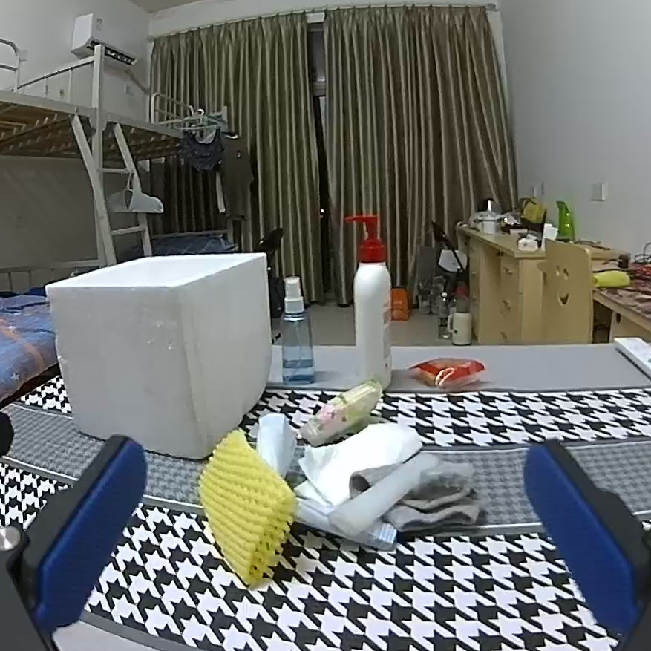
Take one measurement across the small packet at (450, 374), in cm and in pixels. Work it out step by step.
Real size ~ 8.2 cm
Opposite edges: (412, 374), (479, 374)
Apparent size = 479 - 412 = 67 px
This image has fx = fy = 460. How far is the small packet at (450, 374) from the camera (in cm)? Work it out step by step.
Distance from the camera = focal length * real size / apparent size = 460 * 8.2 / 67 = 56.3 cm
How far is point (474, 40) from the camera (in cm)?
345.7
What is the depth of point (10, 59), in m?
2.105
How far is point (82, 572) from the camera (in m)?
0.069
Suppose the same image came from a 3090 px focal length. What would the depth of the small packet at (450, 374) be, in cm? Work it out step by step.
Distance from the camera = focal length * real size / apparent size = 3090 * 8.2 / 67 = 378.2 cm
